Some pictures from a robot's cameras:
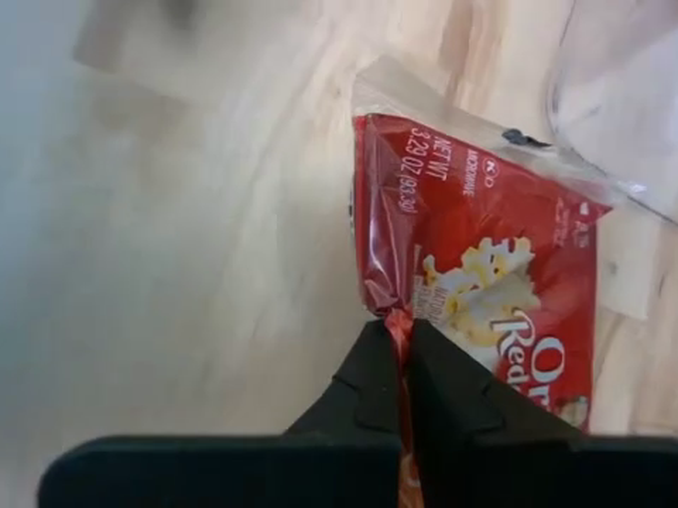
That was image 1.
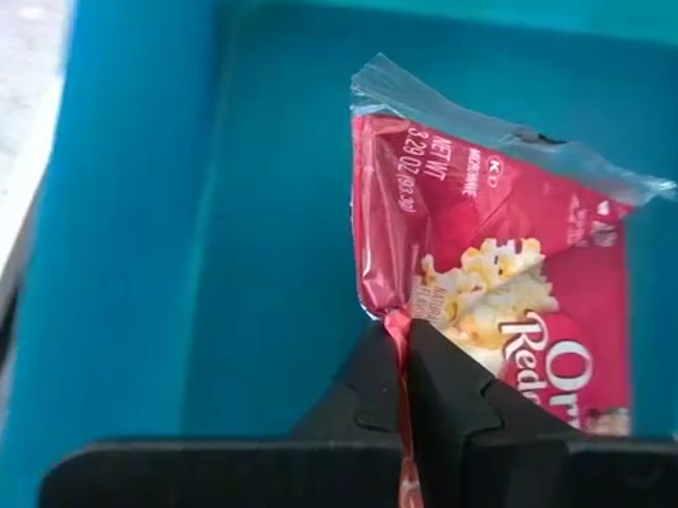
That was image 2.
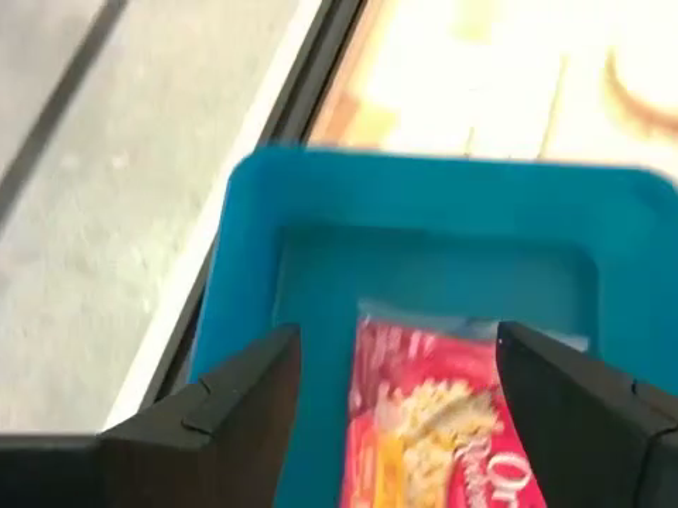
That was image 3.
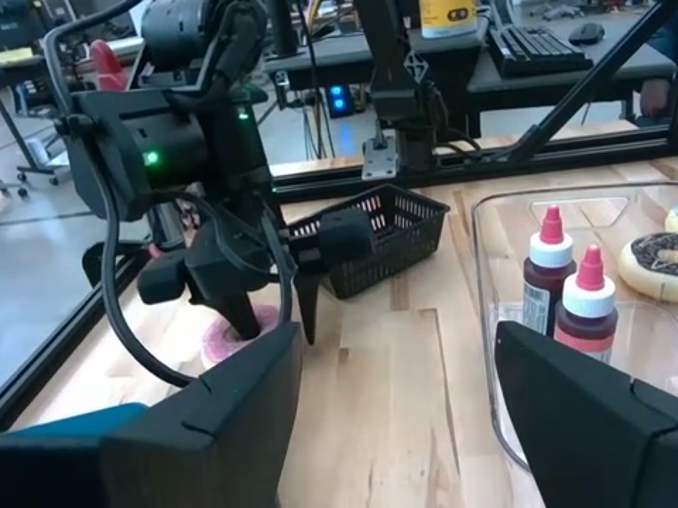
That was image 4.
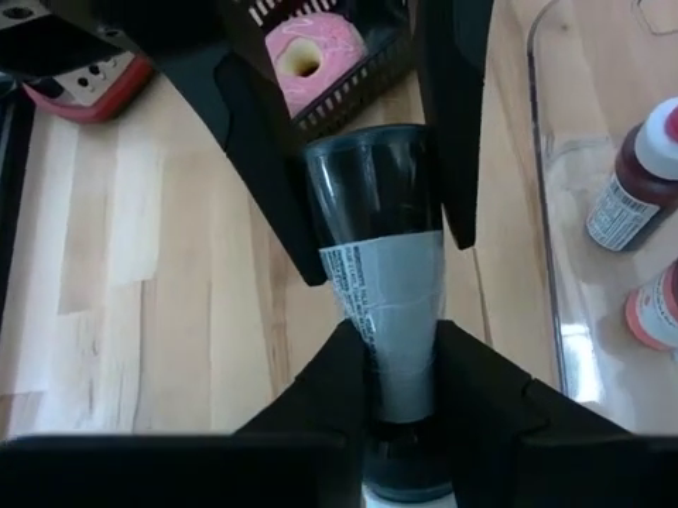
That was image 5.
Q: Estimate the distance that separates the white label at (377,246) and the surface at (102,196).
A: 34.3 cm
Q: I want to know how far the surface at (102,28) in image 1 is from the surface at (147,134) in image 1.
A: 3.4 cm
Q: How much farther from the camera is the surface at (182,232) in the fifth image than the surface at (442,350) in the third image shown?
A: 12.9 cm
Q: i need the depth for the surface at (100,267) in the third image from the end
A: 119.5 cm
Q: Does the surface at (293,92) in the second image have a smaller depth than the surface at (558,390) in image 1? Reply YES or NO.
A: NO
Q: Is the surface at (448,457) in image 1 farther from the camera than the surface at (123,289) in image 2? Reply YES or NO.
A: NO
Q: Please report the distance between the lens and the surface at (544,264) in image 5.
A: 24.9 cm
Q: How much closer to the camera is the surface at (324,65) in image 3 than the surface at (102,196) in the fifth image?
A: 8.7 cm
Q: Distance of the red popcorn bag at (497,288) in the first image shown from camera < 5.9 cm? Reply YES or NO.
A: NO
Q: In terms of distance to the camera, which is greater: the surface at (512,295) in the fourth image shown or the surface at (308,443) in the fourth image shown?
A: The surface at (512,295) in the fourth image shown
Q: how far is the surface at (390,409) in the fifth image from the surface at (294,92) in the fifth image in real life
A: 25.2 cm
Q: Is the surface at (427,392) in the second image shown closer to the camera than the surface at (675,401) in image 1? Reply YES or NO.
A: YES
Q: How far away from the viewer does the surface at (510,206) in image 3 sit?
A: 21.4 cm
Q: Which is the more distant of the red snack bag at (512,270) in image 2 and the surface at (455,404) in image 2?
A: The red snack bag at (512,270) in image 2
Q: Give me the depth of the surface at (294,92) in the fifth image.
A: 29.8 cm
